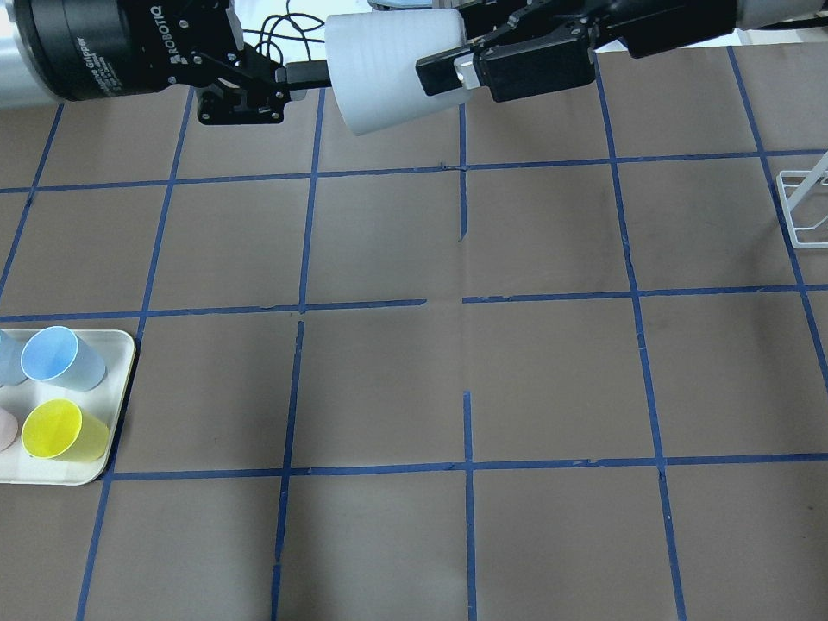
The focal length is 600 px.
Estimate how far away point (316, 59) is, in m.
0.365
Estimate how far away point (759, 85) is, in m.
1.016
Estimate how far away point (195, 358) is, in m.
0.868
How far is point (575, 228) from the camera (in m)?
0.923
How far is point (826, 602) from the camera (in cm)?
69.9
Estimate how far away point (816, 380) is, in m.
0.805
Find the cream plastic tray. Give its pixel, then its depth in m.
(4, 407), 0.850 m
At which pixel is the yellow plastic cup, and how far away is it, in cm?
(55, 429), 80.4 cm
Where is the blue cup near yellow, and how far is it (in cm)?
(53, 353), 84.1 cm
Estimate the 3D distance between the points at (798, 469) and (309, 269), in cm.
72.4
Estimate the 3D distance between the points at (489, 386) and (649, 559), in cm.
28.9
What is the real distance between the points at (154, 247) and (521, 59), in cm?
80.5
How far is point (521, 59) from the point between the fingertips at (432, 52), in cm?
9.4
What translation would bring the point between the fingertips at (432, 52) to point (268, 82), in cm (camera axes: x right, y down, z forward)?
-11.1, 1.5, 1.2
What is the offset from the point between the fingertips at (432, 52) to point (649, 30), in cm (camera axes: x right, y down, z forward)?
12.2, 1.6, -6.4
